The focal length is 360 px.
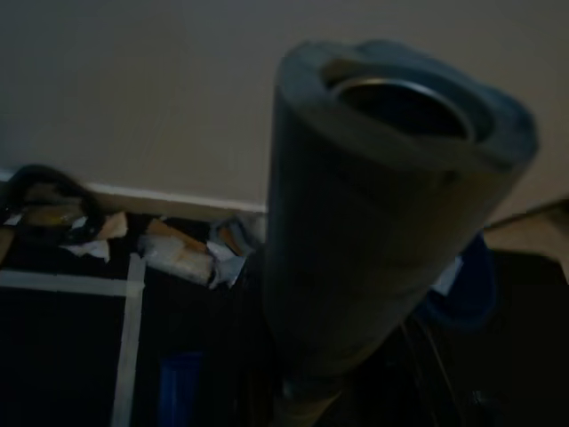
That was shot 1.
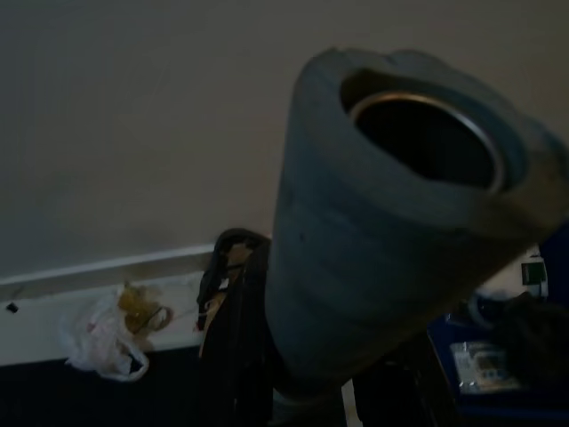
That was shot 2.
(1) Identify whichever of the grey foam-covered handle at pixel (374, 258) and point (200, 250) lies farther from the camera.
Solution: Seen from the camera, of the grey foam-covered handle at pixel (374, 258) and point (200, 250) the further one is point (200, 250).
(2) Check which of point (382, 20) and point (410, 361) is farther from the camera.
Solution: Between point (382, 20) and point (410, 361), the greater distance from the camera belongs to point (382, 20).
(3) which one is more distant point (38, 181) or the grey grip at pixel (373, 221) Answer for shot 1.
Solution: Of point (38, 181) and the grey grip at pixel (373, 221), the more distant from the viewpoint is point (38, 181).
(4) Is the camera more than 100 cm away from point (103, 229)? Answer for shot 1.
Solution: nope
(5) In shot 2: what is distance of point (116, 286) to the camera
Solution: Along the camera's viewing axis, point (116, 286) is 70.7 cm out.
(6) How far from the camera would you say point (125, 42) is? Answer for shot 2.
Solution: Measured from the camera, point (125, 42) is 33.4 cm away.
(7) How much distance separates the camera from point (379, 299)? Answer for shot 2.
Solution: In camera coordinates, point (379, 299) has a depth of 5.0 cm.
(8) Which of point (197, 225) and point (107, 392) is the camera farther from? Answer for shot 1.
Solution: Between point (197, 225) and point (107, 392), the greater distance from the camera belongs to point (197, 225).
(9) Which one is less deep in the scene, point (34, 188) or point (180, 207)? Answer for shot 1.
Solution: In the depth comparison of point (34, 188) and point (180, 207), the closer one is point (34, 188).
